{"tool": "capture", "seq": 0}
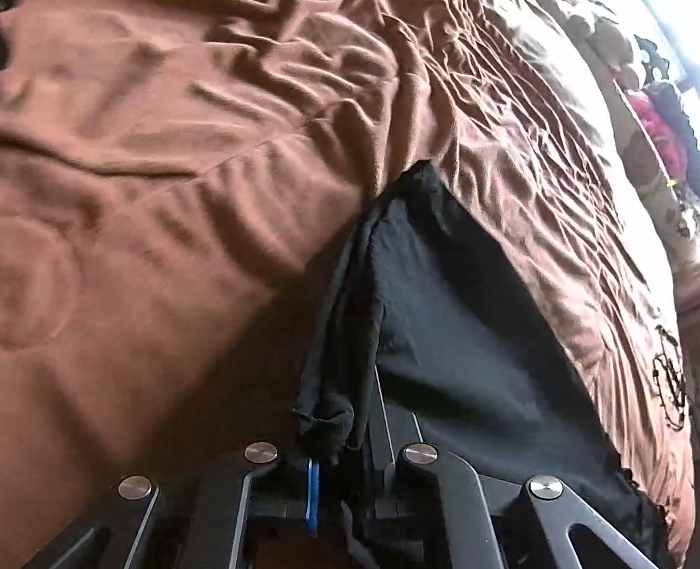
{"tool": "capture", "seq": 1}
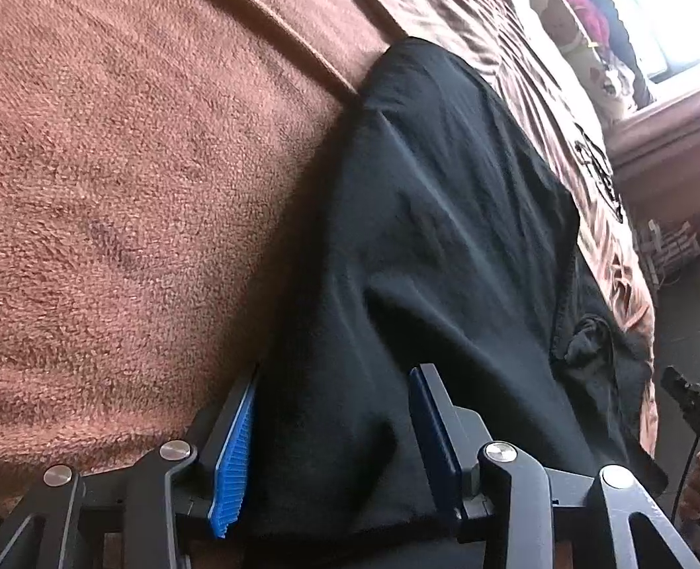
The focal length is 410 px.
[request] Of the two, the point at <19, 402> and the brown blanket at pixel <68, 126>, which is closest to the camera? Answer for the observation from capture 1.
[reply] The point at <19, 402>.
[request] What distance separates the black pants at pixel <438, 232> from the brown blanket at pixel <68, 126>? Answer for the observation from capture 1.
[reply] 14.9 centimetres.
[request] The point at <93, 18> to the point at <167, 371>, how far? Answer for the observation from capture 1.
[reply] 13.2 centimetres.
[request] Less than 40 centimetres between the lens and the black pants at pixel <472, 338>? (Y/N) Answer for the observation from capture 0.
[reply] Y.
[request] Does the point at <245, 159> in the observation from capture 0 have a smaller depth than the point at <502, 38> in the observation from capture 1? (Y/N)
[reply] Y.
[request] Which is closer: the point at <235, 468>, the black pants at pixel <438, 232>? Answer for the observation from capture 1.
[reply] The point at <235, 468>.
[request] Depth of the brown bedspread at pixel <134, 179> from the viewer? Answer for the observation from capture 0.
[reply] 16.0 centimetres.
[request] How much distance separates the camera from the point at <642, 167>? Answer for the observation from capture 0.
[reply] 117.7 centimetres.
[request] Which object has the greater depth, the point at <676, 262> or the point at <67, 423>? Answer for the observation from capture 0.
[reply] The point at <676, 262>.
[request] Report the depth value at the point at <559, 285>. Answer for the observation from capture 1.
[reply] 26.3 centimetres.
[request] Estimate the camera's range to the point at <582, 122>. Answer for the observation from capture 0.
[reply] 67.3 centimetres.
